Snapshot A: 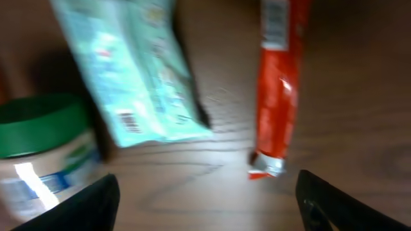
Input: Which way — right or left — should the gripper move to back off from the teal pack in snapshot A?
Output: Right.
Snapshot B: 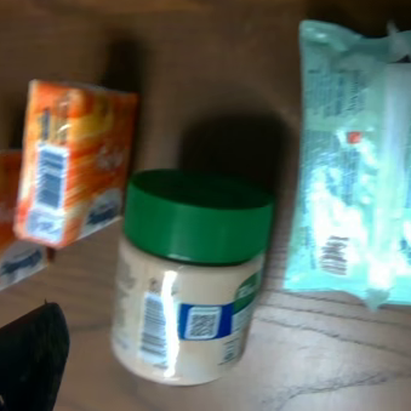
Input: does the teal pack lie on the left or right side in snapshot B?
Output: Right.
